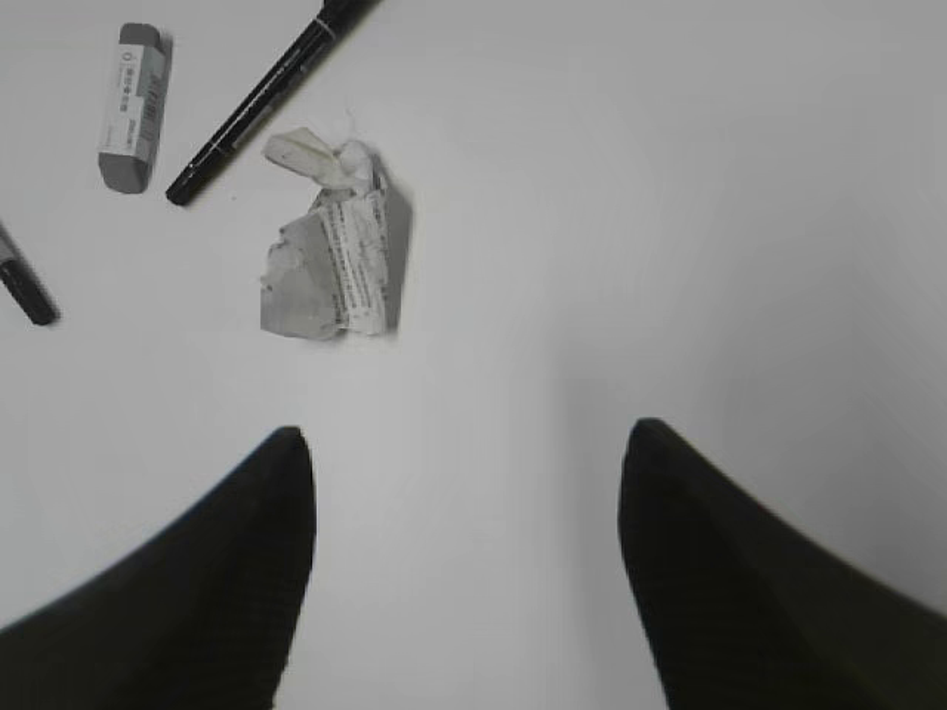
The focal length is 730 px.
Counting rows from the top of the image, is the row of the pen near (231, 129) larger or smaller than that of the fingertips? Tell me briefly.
The row number is smaller for the pen near (231, 129).
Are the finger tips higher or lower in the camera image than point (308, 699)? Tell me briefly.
The finger tips are higher in the camera image.
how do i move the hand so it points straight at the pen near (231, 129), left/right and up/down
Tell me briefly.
0.086m left and 0.028m up.
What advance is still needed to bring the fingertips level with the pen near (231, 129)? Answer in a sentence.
The pen near (231, 129) is 0.185m ahead.
